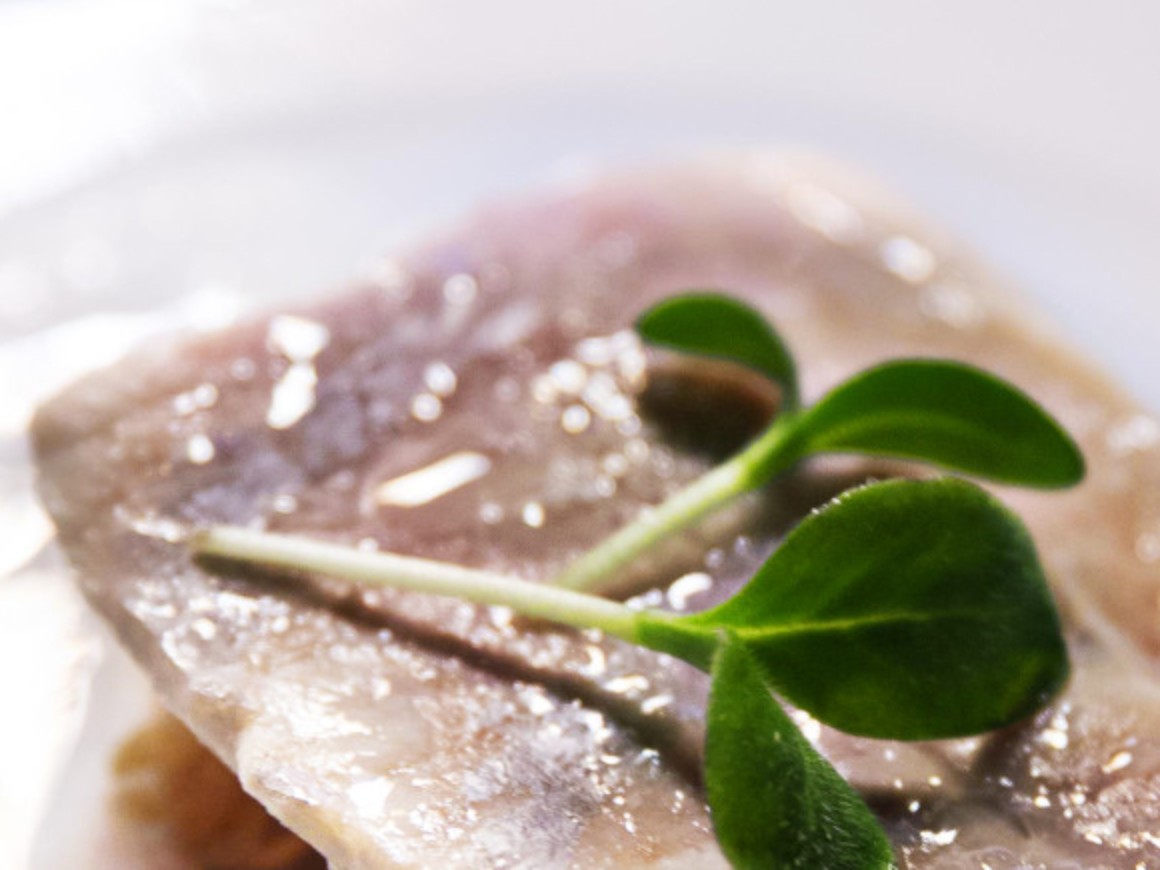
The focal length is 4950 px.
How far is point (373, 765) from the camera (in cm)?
28.2
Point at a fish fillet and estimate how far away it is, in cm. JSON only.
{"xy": [577, 811], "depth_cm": 27.9}
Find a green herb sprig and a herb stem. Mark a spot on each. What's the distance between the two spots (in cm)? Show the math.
Green herb sprig: pixel (795, 647), depth ≈ 27.6 cm
Herb stem: pixel (447, 581), depth ≈ 28.8 cm
Offset in the image plane ≈ 2.0 cm
Depth offset = 28.8 − 27.6 = 1.2 cm
Distance = √(offset in the image plane² + depth offset²) = √(2.0² + 1.2²) = 2.3 cm
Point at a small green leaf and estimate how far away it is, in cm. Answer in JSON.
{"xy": [905, 613], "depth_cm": 27.6}
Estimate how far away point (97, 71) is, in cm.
33.7
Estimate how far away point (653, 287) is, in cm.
31.2
